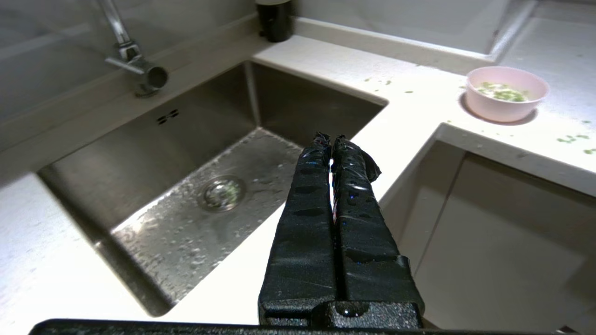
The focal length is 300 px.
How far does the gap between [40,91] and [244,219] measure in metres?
0.45

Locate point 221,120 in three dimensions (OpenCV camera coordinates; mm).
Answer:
(-194, -122, 769)

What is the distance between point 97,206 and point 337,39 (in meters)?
0.66

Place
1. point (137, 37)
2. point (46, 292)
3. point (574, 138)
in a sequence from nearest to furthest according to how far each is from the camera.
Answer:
point (46, 292) < point (574, 138) < point (137, 37)

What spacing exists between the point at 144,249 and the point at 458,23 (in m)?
0.77

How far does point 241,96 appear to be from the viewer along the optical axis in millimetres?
786

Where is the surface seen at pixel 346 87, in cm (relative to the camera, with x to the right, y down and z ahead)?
(9.9, -16.4, 61.8)

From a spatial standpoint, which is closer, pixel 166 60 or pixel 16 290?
pixel 16 290

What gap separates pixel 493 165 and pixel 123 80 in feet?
2.39

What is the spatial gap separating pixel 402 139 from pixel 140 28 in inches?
23.48

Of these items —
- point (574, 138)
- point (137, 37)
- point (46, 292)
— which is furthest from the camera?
point (137, 37)

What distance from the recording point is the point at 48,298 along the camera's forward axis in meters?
0.33

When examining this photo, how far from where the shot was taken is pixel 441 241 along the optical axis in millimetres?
686

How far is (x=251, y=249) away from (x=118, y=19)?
0.49m

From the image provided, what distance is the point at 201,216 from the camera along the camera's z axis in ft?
2.22

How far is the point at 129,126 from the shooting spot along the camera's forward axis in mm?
608

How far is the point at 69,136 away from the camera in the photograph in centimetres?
56.6

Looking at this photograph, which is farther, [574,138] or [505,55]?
[505,55]

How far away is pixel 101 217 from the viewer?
0.63m

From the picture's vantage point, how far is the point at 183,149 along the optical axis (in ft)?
2.36

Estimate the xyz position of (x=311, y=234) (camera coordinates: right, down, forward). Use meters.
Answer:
(0.004, 0.019, 0.087)

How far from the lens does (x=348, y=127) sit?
0.66 metres
